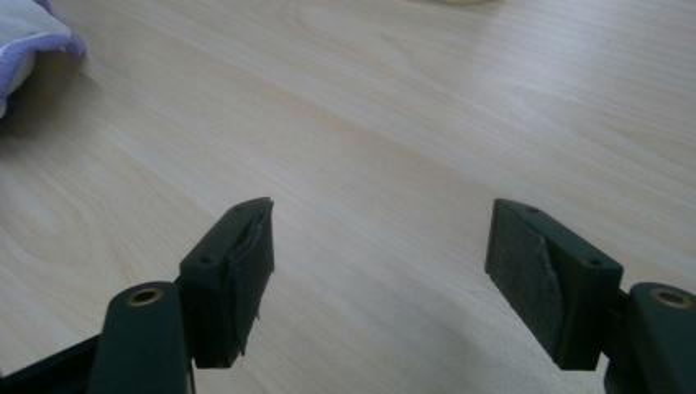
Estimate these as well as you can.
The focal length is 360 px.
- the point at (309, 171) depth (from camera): 170 millimetres
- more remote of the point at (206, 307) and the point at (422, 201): the point at (422, 201)
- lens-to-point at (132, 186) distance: 175 millimetres
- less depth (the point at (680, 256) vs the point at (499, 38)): the point at (680, 256)
